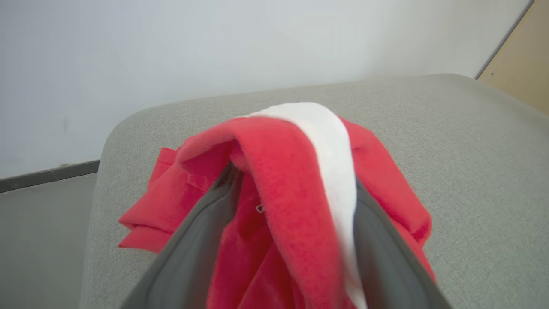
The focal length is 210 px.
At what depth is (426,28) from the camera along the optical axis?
0.85 m

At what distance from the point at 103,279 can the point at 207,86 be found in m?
0.57

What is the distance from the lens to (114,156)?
299mm

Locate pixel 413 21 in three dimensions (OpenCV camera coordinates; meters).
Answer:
(0.542, -0.510, 0.799)

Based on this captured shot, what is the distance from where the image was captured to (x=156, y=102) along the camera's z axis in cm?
62.5

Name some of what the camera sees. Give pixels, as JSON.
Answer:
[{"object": "clothing", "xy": [279, 146]}]

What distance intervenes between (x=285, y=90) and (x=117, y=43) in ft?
1.38

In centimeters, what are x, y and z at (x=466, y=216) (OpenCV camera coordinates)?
(23.3, 7.6, 24.7)

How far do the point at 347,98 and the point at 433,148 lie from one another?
166 mm

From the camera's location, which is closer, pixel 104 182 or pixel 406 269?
pixel 406 269

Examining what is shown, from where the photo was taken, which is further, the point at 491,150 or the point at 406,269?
the point at 491,150

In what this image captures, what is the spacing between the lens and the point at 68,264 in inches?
19.44

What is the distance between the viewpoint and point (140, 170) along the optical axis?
0.892 feet

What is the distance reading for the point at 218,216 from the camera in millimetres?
81

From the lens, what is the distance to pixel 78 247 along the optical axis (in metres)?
0.52

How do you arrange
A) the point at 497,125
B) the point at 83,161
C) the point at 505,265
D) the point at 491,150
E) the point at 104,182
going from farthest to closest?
1. the point at 83,161
2. the point at 497,125
3. the point at 491,150
4. the point at 104,182
5. the point at 505,265

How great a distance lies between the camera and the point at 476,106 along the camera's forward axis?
429 mm

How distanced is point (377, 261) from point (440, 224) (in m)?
0.24
